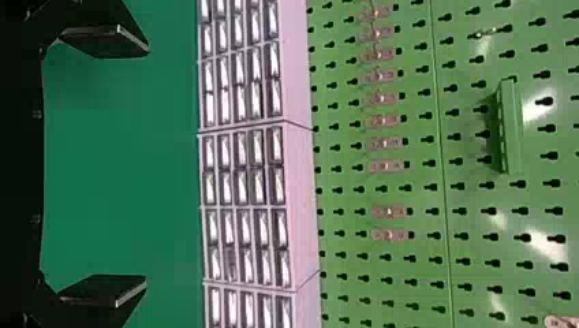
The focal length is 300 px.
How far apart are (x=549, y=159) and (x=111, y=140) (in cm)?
78.0

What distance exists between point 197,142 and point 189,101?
92 millimetres

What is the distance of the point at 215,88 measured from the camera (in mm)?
654

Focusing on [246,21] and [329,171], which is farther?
[329,171]

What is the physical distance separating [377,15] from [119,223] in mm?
673

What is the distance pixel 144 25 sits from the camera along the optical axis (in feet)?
1.832

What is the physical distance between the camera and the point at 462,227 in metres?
0.584

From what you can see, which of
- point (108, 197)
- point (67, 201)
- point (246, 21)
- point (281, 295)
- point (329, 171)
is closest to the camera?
point (67, 201)

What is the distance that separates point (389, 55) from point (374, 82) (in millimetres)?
66

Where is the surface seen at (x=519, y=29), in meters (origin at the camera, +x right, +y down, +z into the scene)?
(0.434, -0.261, 0.553)

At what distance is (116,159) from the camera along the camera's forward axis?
492mm

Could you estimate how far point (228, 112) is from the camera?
0.638m

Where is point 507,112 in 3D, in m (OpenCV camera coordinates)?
(0.365, -0.091, 0.492)

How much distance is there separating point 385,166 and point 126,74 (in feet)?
1.775

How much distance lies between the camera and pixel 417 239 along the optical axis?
61.7cm

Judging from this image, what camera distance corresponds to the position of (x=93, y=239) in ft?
1.470

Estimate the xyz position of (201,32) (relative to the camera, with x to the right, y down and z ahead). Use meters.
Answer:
(-0.206, -0.310, 0.675)

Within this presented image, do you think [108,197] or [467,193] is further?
[467,193]

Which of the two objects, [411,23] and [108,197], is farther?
[411,23]

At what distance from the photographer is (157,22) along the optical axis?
587 mm

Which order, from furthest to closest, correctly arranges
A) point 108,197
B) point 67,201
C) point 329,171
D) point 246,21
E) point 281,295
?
point 329,171 > point 246,21 > point 281,295 > point 108,197 > point 67,201

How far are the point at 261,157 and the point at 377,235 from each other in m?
0.308

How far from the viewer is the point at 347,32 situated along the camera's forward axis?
2.267 ft
